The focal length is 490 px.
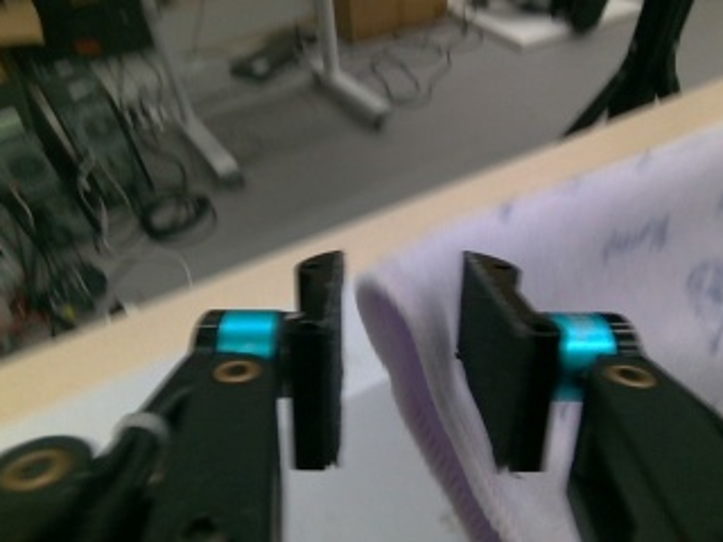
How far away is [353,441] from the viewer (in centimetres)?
27.9

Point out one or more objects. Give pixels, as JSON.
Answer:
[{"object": "towel", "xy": [687, 224]}]

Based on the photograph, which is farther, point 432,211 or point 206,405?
point 432,211

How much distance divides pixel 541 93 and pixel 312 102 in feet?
2.81

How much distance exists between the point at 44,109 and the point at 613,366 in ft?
5.29

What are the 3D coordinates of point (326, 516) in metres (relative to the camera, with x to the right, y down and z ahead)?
(-0.018, 0.127, 0.252)

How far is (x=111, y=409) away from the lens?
302mm

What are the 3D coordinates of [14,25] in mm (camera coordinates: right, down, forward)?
(-1034, -731, 1436)

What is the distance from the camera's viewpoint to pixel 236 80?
2084 millimetres

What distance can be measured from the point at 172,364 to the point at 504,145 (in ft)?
4.90

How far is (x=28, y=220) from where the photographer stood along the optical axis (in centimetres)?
130.1

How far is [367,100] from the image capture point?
174.9 centimetres

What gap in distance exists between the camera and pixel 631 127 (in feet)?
1.68

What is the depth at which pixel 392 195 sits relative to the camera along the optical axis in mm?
1478

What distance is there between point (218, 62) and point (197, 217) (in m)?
1.12

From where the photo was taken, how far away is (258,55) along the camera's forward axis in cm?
214.5

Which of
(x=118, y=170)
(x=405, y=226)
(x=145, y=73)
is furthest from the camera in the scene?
(x=145, y=73)

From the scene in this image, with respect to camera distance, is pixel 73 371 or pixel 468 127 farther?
pixel 468 127
